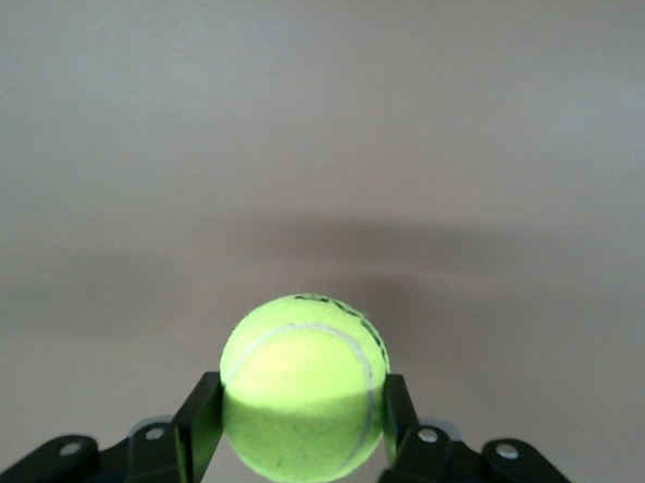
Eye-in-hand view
The camera depth at pixel (x=46, y=459) is 10.4 cm.
The z-distance from the camera to the tennis ball at (x=304, y=404) is 13.9 cm.
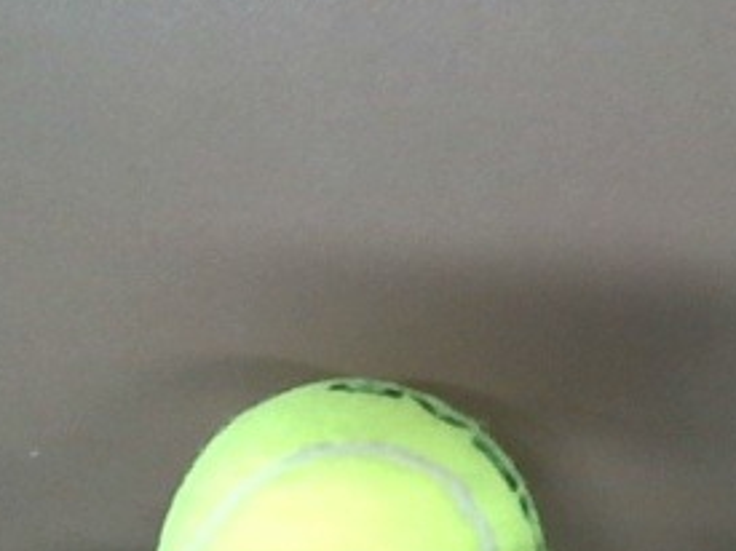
The camera depth at pixel (x=202, y=528) is 17.3 cm.
The z-distance from the camera to pixel (x=12, y=373) is 20.4 cm.
